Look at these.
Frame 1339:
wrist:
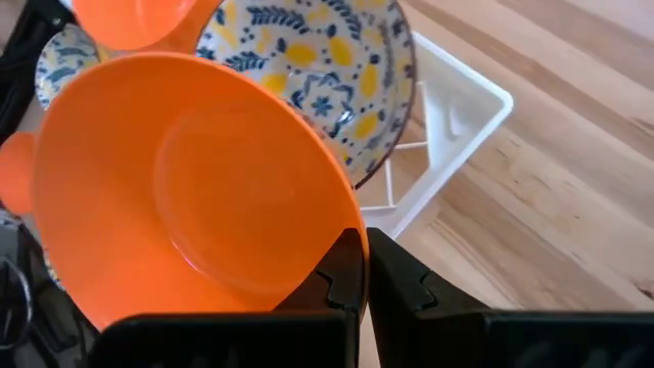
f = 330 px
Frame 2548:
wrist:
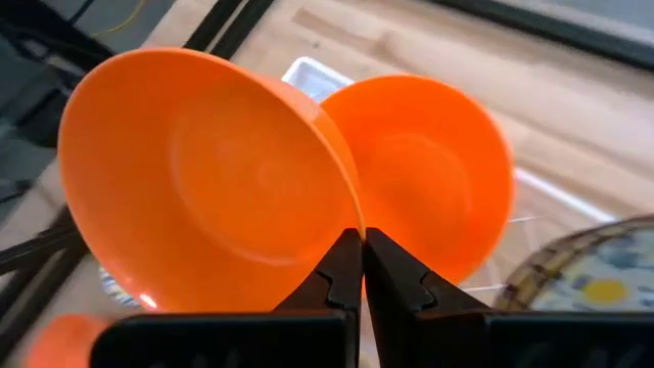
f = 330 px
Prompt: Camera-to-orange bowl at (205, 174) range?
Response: approximately 6.2 in

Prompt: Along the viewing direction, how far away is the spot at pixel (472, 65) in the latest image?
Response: approximately 14.8 in

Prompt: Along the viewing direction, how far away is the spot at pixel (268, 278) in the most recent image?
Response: approximately 6.1 in

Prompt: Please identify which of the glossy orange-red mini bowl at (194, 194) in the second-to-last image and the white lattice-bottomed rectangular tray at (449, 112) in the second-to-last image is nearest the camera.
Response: the glossy orange-red mini bowl

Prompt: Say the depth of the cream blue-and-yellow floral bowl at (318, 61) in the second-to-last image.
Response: approximately 7.7 in

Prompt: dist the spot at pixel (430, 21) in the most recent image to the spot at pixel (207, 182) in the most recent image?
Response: approximately 14.4 in

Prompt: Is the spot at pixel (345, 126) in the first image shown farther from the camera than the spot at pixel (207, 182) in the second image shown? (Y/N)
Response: Y

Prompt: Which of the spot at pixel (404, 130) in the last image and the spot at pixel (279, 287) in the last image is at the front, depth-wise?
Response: the spot at pixel (279, 287) in the last image

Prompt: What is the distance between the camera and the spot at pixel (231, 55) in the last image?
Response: approximately 18.9 in

